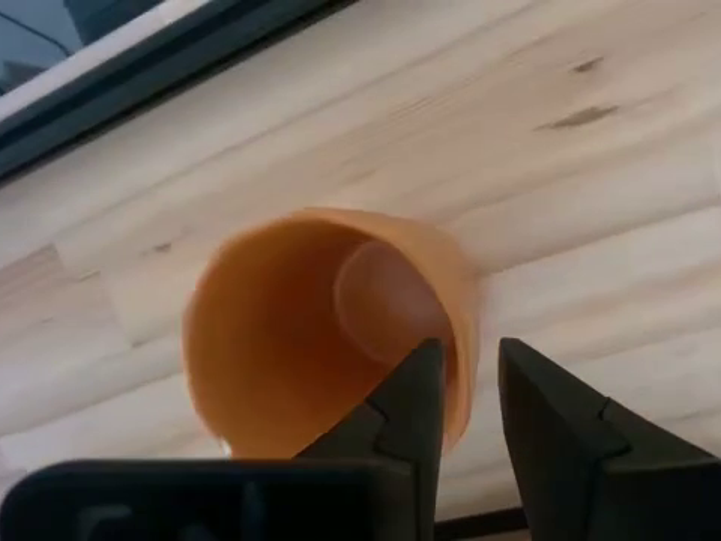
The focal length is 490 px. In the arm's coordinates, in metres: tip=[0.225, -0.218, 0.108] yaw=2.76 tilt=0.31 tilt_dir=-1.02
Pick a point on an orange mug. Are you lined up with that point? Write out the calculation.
Orange mug: at (340, 284)
Going straight down, the gripper lands at: (519, 273)
Offset right in the picture: about -0.084 m
Offset up in the picture: about -0.008 m
Picture right, in the arm's axes = (cos(yaw), sin(yaw)) = (cos(2.76), sin(2.76)) = (-0.928, 0.372)
Picture up, in the arm's axes = (-sin(yaw), cos(yaw)) = (-0.372, -0.928)
Move = offset right * picture right + offset up * picture up = -0.084 * (-0.928, 0.372) + (-0.008) * (-0.372, -0.928) = (0.081, -0.024) m
Target = tip + move = (0.225, -0.218) + (0.081, -0.024) = (0.306, -0.242) m
Distance to move = sqrt(0.081^2 + (-0.024)^2) = 0.084 m
Lined up (within 0.02 m)? 0.084 >= 0.02, so no
